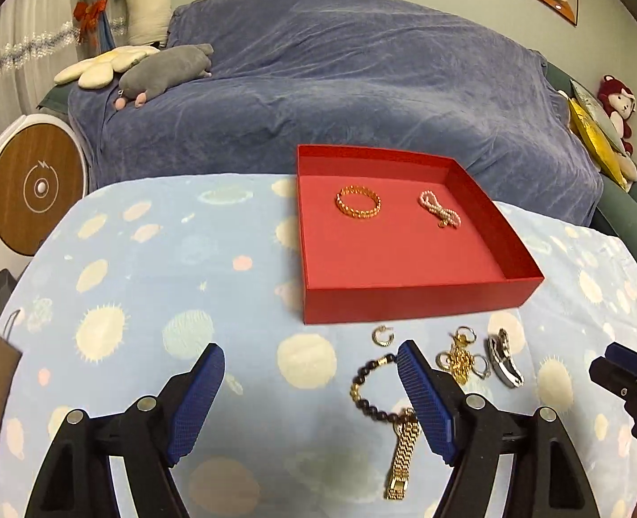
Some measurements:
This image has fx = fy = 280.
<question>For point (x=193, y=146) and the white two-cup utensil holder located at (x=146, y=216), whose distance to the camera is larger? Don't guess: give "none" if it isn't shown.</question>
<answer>none</answer>
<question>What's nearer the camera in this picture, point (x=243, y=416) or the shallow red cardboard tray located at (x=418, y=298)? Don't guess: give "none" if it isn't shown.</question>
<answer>point (x=243, y=416)</answer>
